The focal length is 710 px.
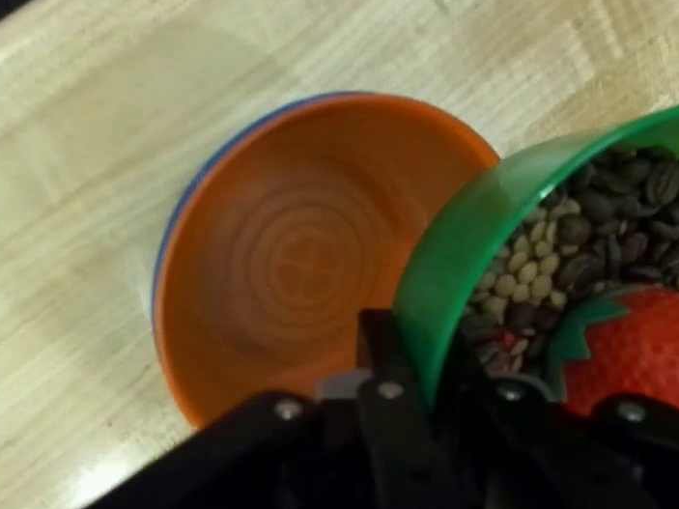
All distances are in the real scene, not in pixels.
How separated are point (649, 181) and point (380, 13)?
0.365ft

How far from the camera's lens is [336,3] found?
24.1 cm

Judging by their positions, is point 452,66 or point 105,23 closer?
point 105,23

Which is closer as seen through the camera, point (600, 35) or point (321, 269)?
point (321, 269)

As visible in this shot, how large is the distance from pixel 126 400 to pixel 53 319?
39 mm

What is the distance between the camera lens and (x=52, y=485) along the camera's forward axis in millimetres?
240

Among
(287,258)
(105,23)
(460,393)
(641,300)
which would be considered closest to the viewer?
(460,393)

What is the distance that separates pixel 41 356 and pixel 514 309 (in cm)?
15.2

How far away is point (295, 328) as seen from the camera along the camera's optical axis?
10.06 inches

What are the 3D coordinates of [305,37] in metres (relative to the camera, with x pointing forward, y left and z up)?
(0.240, 0.012, 0.073)

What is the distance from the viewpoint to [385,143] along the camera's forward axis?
9.35 inches

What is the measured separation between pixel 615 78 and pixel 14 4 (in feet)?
3.142

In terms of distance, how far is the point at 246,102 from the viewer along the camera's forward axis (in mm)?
237

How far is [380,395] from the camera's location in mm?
125

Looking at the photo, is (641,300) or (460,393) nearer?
(460,393)

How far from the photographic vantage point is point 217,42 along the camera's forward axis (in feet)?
0.750

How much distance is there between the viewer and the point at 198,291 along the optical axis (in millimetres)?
231

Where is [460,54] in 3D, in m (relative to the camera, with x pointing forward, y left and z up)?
(0.264, -0.043, 0.072)

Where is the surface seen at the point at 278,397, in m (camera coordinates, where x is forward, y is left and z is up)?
(0.119, 0.010, -0.024)

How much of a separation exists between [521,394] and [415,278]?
0.040 m

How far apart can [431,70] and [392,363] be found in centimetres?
15.2

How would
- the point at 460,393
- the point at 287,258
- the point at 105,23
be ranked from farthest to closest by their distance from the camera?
1. the point at 287,258
2. the point at 105,23
3. the point at 460,393

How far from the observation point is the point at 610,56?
29.0 cm
